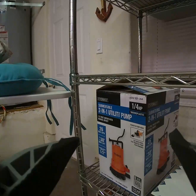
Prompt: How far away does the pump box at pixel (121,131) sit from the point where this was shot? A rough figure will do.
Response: Maybe 17 in.

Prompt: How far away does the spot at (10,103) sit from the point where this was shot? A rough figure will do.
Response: Maybe 16 in.

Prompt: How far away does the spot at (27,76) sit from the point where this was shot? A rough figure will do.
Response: Maybe 17 in.

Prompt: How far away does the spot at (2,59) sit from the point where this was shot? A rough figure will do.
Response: Maybe 18 in.

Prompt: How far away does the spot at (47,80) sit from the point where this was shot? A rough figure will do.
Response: Maybe 20 in.

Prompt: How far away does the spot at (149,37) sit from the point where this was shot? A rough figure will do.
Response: Maybe 36 in.

